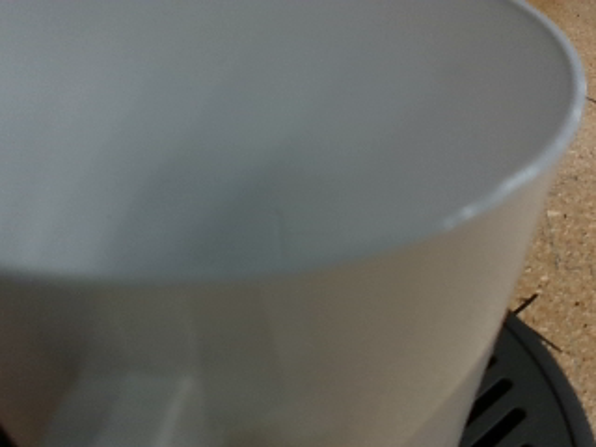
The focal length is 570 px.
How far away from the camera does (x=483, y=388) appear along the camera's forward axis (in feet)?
0.432

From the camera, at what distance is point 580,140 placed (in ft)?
0.845

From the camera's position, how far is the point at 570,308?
18.7 cm

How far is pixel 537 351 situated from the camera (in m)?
0.140

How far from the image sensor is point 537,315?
0.185 meters

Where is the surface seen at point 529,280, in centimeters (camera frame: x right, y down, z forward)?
(7.6, 2.0, 19.6)

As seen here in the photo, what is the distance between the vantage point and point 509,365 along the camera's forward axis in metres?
0.137

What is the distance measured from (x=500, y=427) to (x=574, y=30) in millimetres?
289

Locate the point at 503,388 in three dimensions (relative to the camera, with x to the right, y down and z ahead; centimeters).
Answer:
(4.6, 3.9, 13.4)

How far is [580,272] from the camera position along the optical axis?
19.9 centimetres

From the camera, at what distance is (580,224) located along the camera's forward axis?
0.712ft

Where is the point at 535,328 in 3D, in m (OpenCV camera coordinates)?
(0.072, 0.033, 0.181)

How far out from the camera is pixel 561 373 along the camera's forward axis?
135 millimetres
